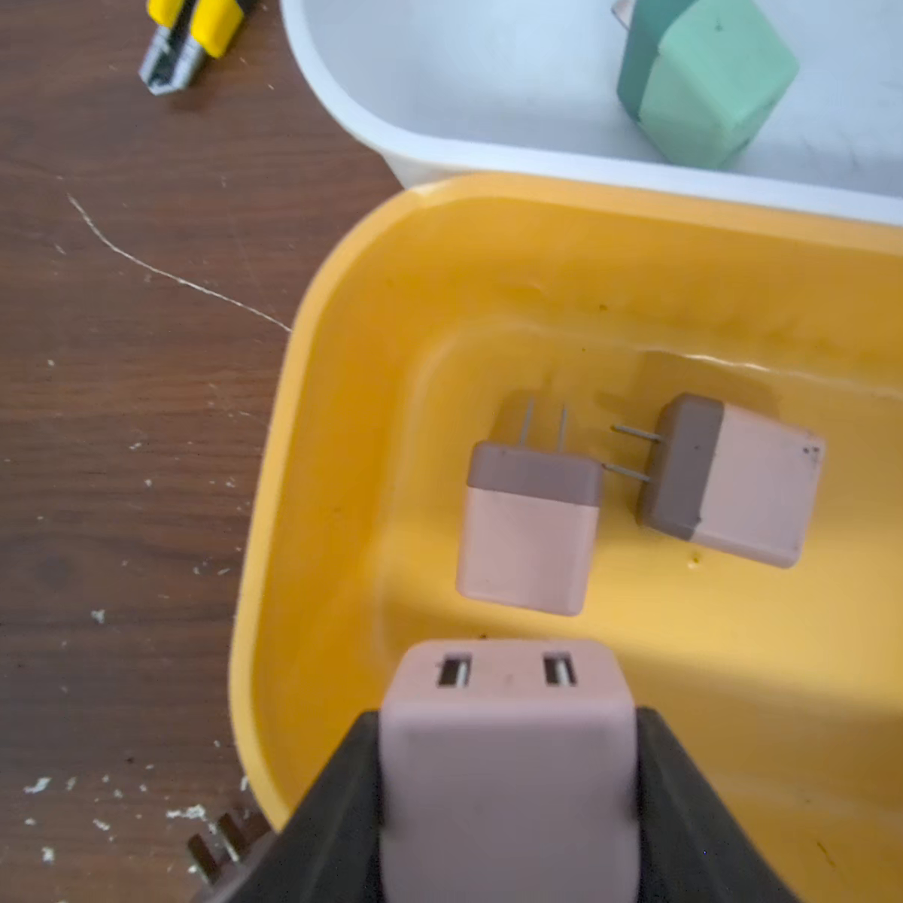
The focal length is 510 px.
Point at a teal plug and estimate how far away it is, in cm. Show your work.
Pixel: (711, 67)
Edge pixels: (618, 84), (789, 84)
Apparent size = 789 - 618 = 171 px
Physical size ≈ 5.5 cm
Depth = focal length * physical size / apparent size = 510 * 5.5 / 171 = 16.4 cm
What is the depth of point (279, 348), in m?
0.204
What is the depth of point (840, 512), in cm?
17.6
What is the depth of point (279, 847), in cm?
6.5
